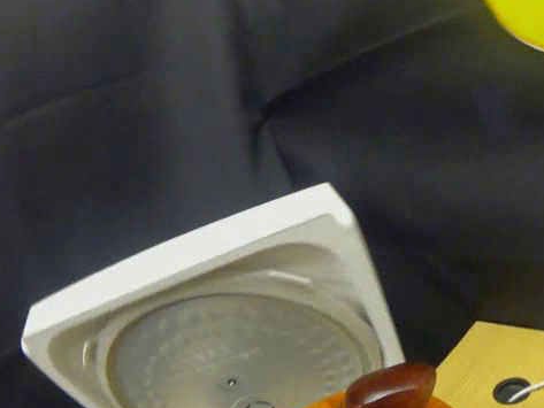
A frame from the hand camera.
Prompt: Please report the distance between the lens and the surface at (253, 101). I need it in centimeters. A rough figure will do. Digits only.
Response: 62

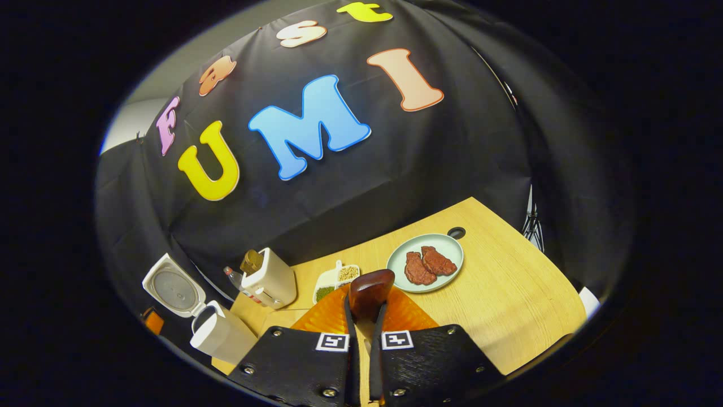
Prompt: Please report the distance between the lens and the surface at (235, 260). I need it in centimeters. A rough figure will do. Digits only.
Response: 69

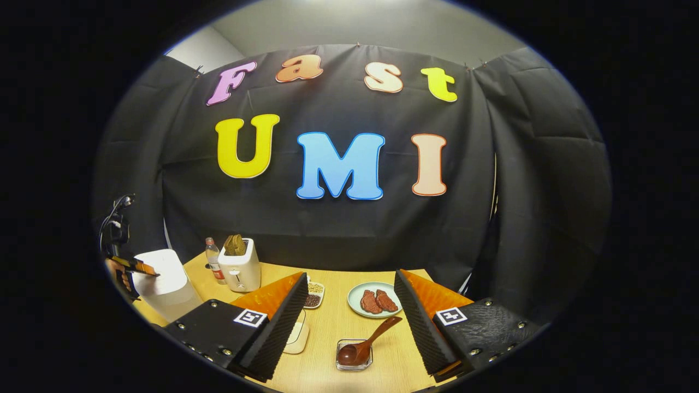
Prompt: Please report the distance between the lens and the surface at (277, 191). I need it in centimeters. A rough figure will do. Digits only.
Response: 69

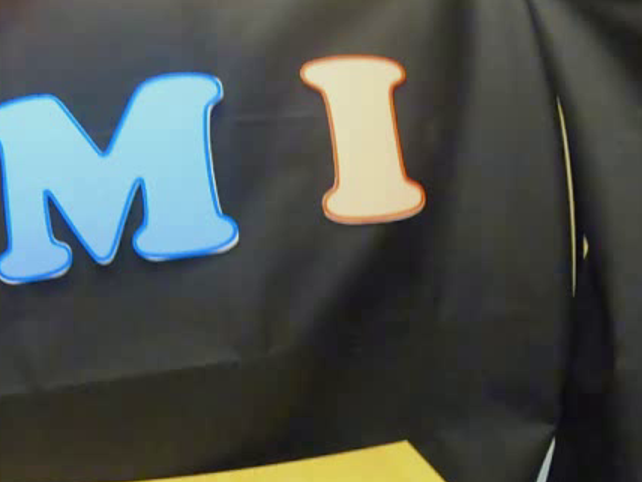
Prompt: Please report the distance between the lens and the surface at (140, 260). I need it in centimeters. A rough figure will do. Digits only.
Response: 64

